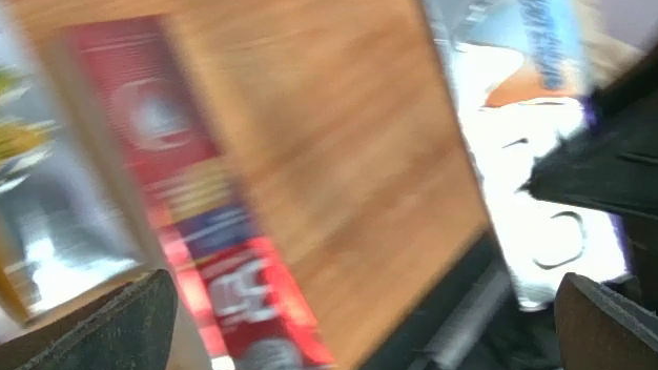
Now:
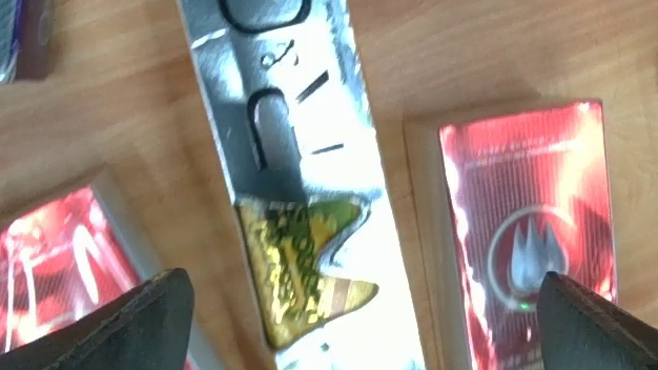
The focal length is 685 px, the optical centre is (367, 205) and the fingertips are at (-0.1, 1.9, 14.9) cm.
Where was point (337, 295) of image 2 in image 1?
[8, 140]
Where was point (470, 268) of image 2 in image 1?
[111, 120]
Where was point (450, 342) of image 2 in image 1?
[110, 173]
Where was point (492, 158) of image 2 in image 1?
[109, 45]
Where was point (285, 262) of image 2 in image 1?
out of view
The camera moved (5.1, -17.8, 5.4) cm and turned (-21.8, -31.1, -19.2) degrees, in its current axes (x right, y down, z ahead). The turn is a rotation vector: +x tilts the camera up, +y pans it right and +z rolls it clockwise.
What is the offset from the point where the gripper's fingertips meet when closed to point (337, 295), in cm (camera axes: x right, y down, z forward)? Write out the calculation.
Match in image 1: (8, 140)
Lens distortion: small
With the camera's turn undone = (8, 140) rotated by (21.8, 31.1, 19.2) degrees = (474, -184)
Shift in y = -184 - 295 = -479 px
Pixels from centre = -184 - 205 = -389 px
Depth = (focal length × move down - pixels from centre × move ahead) / shift = (685 × (-17.8) - (-389) × 5.4) / (-479) = (-12193 - (-2100.6)) / (-479) = -10092.4 / (-479) = 21.1 cm
Right of the camera = (x - centre x) × depth / focal length = (337 - 367) × 21.1 / 685 = -0.9 cm
Down from the camera = (y - centre y) × depth / focal length = (295 - 205) × 21.1 / 685 = 2.8 cm
Offset = (right, down, depth) - fingertips = (-0.9, 2.8, 21.1) - (-0.1, 1.9, 14.9) = (-0.8, 0.9, 6.2) cm
Would the fingertips close on that exact spot? no
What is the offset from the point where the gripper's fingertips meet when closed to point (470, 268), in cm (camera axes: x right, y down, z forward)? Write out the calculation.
Match in image 1: (111, 120)
Lens distortion: small
With the camera's turn undone = (111, 120) rotated by (21.8, 31.1, 19.2) degrees = (580, -191)
Shift in y = -191 - 268 = -459 px
Pixels from centre = -191 - 205 = -396 px
Depth = (focal length × move down - pixels from centre × move ahead) / shift = (685 × (-17.8) - (-396) × 5.4) / (-459) = (-12193 - (-2138.4)) / (-459) = -10054.6 / (-459) = 21.9 cm
Right of the camera = (x - centre x) × depth / focal length = (470 - 367) × 21.9 / 685 = 3.3 cm
Down from the camera = (y - centre y) × depth / focal length = (268 - 205) × 21.9 / 685 = 2.0 cm
Offset = (right, down, depth) - fingertips = (3.3, 2.0, 21.9) - (-0.1, 1.9, 14.9) = (3.4, 0.1, 7.0) cm
Would the fingertips close on that exact spot? no
